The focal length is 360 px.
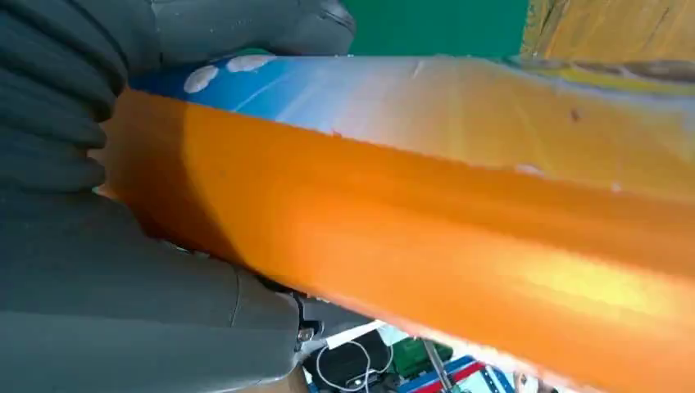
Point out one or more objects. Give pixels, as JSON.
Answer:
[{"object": "bottle", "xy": [411, 221]}]

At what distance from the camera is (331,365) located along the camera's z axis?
0.795m

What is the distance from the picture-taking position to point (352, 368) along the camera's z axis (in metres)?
0.800

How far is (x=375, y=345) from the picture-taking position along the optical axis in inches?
32.41

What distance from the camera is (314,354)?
0.809m
